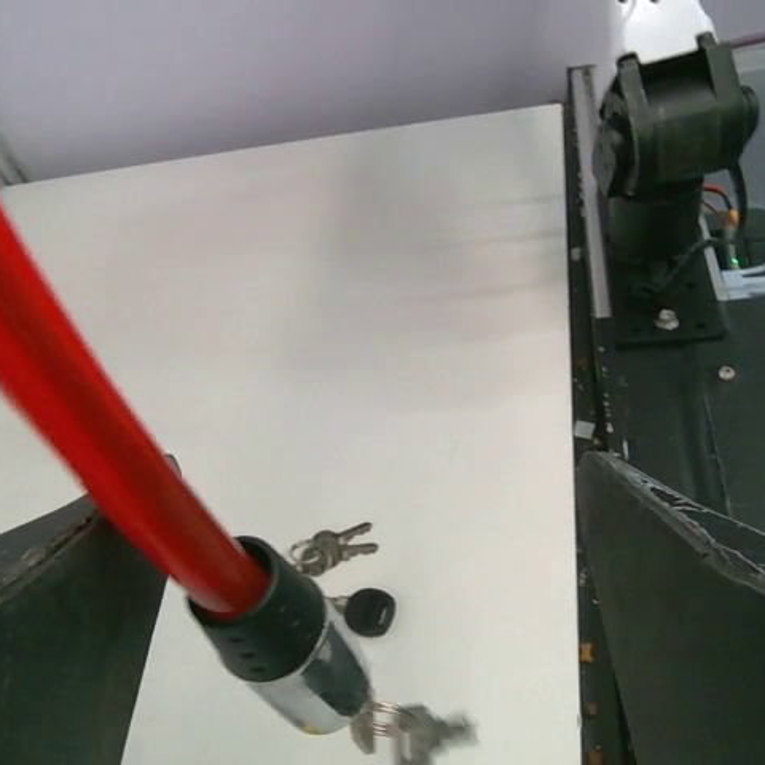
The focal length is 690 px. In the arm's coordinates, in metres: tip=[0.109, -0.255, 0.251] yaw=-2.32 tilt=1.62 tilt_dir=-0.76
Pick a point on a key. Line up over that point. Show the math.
Key: at (368, 606)
Going straight down, the gripper lands at: (506, 757)
Gap right in the picture ≈ -0.069 m
Gap up in the picture ≈ 0.081 m
Picture right, in the arm's axes = (cos(yaw), sin(yaw)) = (cos(-2.32), sin(-2.32)) = (-0.681, -0.732)
Picture up, in the arm's axes = (-sin(yaw), cos(yaw)) = (0.732, -0.681)
Move = gap right × picture right + gap up × picture up = -0.069 × (-0.681, -0.732) + 0.081 × (0.732, -0.681) = (0.106, -0.005) m
Goal = tip + move = (0.109, -0.255) + (0.106, -0.005) = (0.215, -0.260) m
Distance to move = √(0.106² + (-0.005)²) = 0.106 m
Lined up to begin with (within 0.02 m)? 0.106 ≥ 0.02, so no
